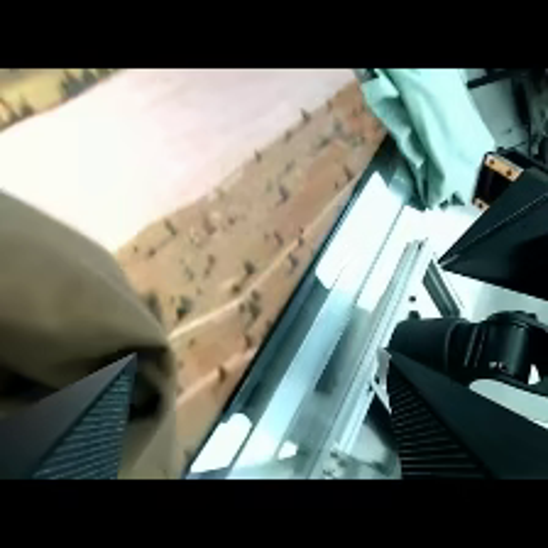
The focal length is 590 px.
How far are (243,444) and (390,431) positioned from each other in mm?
220

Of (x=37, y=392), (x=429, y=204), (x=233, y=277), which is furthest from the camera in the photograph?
(x=429, y=204)

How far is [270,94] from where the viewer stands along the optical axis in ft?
2.022

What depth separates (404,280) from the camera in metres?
0.752

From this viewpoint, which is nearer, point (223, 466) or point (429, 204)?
point (223, 466)

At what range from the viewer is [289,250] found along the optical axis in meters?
0.617

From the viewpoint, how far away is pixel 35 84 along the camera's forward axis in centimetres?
41.9

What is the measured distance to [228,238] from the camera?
55.3 centimetres

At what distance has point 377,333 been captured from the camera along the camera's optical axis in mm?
692

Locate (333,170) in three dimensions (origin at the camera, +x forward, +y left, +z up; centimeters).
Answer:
(68.7, -9.2, 13.3)

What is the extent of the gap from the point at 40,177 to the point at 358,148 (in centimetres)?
42.7

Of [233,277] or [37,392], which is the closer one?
[37,392]

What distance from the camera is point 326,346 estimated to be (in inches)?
24.93

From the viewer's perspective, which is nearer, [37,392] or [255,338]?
[37,392]

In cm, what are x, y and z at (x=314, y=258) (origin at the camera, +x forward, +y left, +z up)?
(64.7, -6.5, 2.8)

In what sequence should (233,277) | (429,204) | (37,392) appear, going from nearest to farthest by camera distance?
(37,392), (233,277), (429,204)

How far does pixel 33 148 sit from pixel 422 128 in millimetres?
506

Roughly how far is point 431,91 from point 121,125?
0.435 m

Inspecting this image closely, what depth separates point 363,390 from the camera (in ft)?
2.113

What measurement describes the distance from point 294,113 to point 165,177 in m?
0.208

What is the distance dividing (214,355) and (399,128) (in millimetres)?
411

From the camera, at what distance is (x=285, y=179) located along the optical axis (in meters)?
0.622

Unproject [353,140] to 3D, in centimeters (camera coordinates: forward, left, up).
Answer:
(72.1, -12.0, 17.5)
